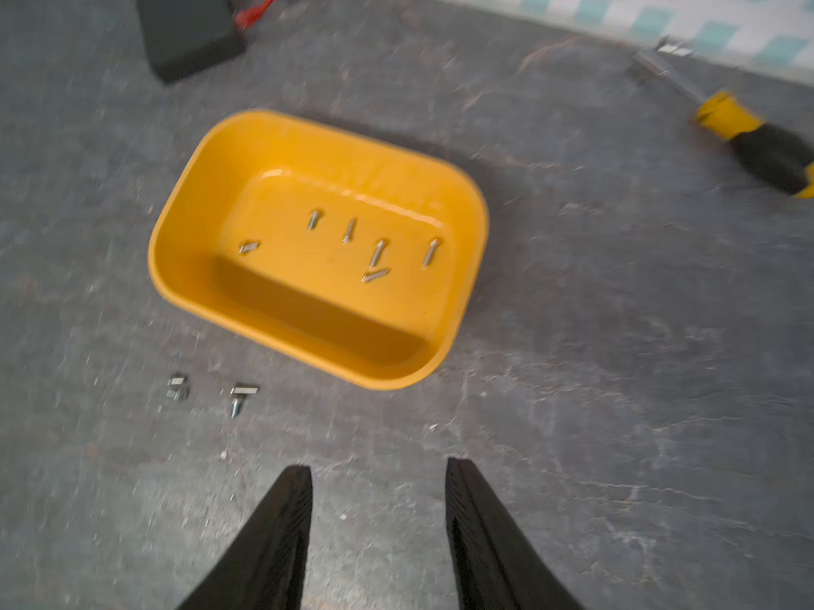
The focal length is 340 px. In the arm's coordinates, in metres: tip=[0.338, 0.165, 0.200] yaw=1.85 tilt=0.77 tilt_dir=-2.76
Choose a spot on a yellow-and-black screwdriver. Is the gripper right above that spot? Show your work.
Yellow-and-black screwdriver: at (771, 151)
Spot straight below the gripper: (401, 438)
Error right in the picture ≈ 0.309 m
Error up in the picture ≈ 0.215 m
Picture right, in the arm's axes = (cos(yaw), sin(yaw)) = (cos(1.85), sin(1.85)) = (-0.276, 0.961)
Picture up, in the arm's axes = (-sin(yaw), cos(yaw)) = (-0.961, -0.276)
Move = error right · picture right + error up · picture up = 0.309 · (-0.276, 0.961) + 0.215 · (-0.961, -0.276) = (-0.292, 0.238) m
New position = tip + move = (0.338, 0.165) + (-0.292, 0.238) = (0.046, 0.403) m
Distance to move = √((-0.292)² + 0.238²) = 0.377 m
Lined up (within 0.02 m)? 0.377 ≥ 0.02, so no
